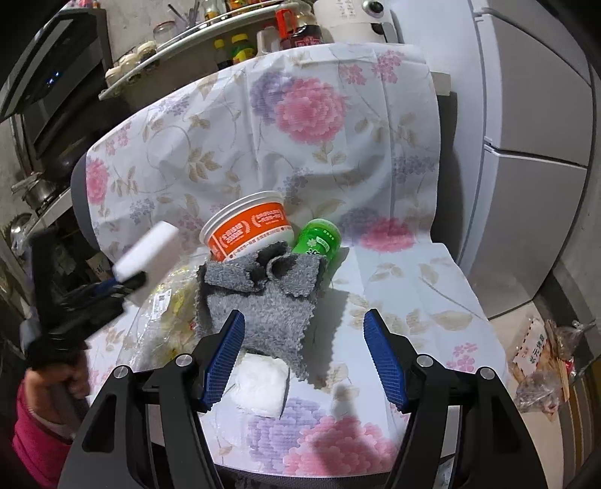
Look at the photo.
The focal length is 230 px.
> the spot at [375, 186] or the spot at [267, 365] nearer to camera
The spot at [267, 365]
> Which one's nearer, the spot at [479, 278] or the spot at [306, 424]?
The spot at [306, 424]
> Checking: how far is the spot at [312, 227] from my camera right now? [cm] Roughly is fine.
35cm
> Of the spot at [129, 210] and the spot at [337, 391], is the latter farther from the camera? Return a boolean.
False
